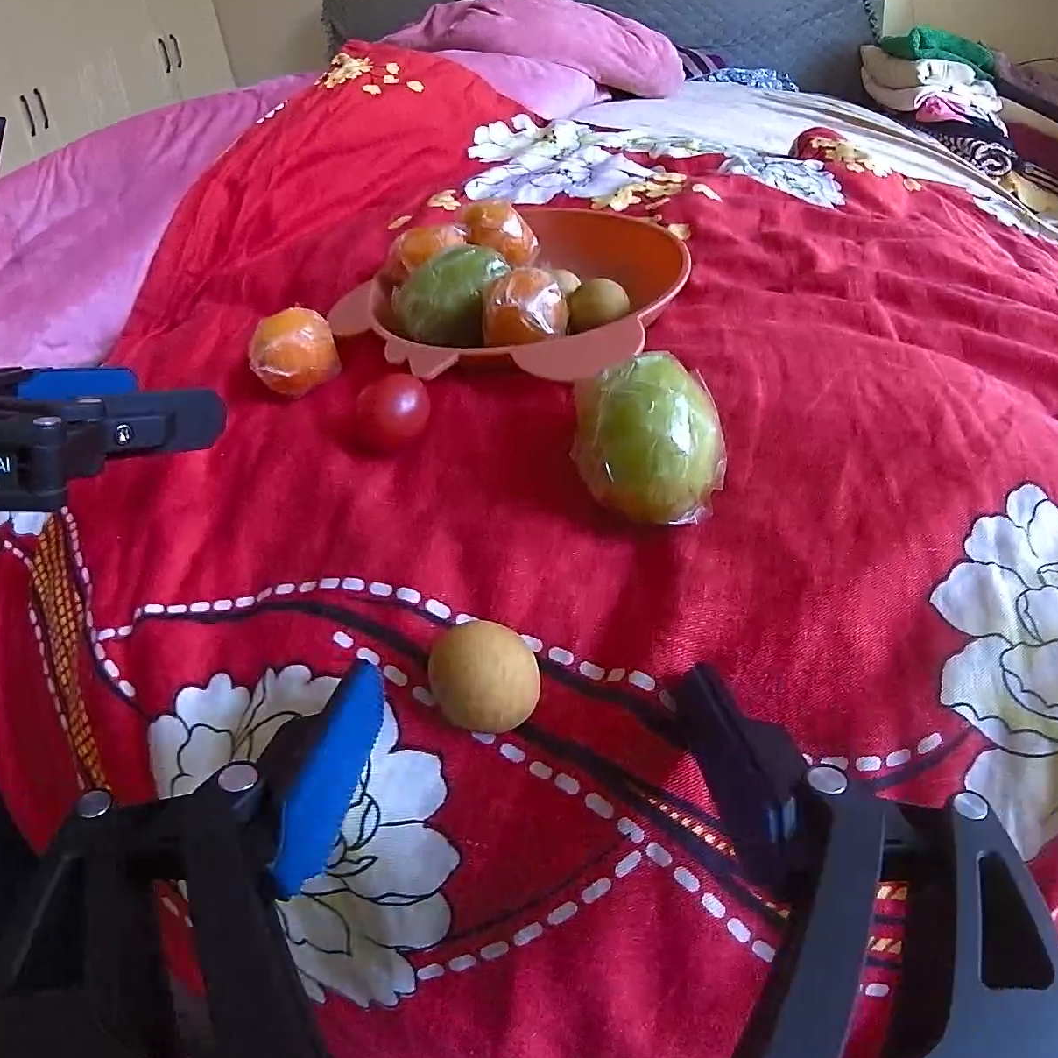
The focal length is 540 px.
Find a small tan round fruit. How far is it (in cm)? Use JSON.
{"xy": [483, 676], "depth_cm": 11.5}
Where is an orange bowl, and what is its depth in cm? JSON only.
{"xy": [652, 254], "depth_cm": 22.1}
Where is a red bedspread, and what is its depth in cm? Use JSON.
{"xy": [845, 381], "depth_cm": 16.2}
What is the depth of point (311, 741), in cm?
8.3
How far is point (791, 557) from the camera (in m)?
0.130
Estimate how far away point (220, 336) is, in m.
0.259
